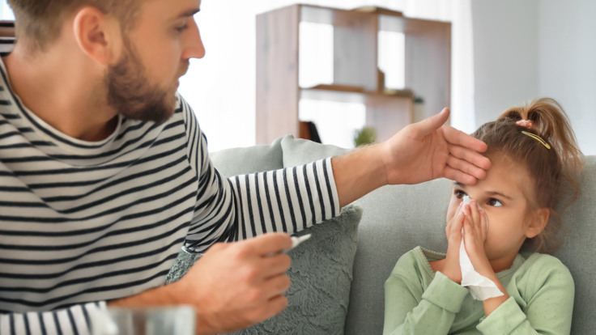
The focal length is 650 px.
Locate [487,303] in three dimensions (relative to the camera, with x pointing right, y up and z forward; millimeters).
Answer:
(372, -269, 1285)

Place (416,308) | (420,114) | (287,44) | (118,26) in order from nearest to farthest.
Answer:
(118,26), (416,308), (287,44), (420,114)

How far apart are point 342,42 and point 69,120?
3.27m

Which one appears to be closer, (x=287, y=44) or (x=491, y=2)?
(x=287, y=44)

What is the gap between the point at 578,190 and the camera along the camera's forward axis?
1.33 metres

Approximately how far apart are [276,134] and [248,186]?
245cm

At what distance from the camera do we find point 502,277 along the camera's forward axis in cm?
139

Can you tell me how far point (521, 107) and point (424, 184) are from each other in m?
0.30

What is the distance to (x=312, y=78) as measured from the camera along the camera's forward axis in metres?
4.14

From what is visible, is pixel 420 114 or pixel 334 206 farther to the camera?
pixel 420 114

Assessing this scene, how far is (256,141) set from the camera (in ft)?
13.0

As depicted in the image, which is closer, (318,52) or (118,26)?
(118,26)

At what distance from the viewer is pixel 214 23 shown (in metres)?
3.94

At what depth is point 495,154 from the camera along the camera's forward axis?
4.50 ft

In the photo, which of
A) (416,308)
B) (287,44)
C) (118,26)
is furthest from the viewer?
(287,44)

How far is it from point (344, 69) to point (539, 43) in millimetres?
1886

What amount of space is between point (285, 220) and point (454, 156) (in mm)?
384

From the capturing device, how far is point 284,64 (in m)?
3.82

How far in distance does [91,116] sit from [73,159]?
78 millimetres

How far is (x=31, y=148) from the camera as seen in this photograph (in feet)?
3.34

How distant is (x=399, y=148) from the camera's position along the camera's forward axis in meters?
1.37

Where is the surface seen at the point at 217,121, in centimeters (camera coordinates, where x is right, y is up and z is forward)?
(-49, 28, 397)

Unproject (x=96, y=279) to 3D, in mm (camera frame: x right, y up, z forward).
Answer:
(-344, -192, 1115)
